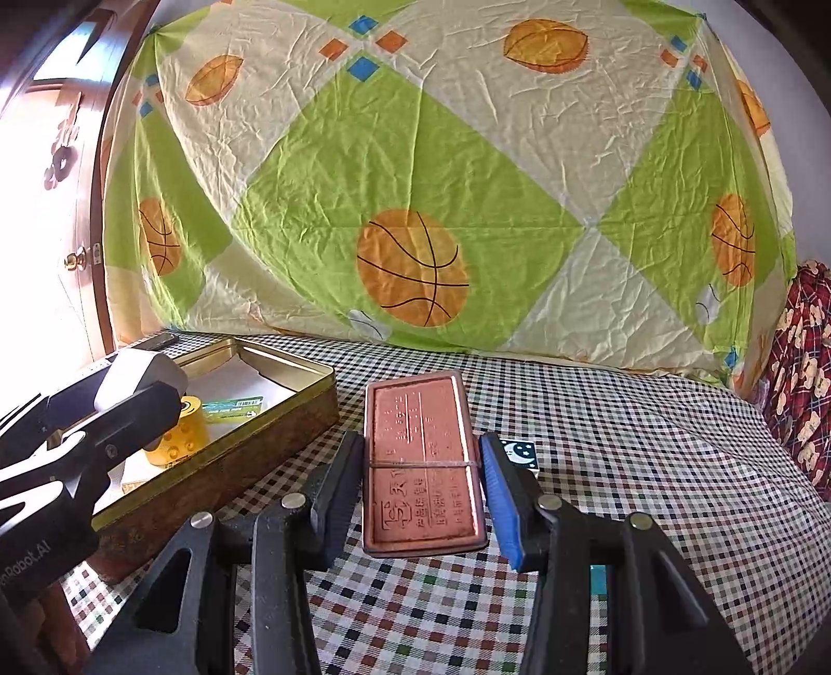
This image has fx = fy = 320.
Query: Find the true width of the copper-coloured embossed block at column 422, row 493.
Result: Approximately 4.0 cm.
Query: Guess how far the copper-coloured embossed block at column 422, row 493 is from the lens.
Result: 10.1 cm.
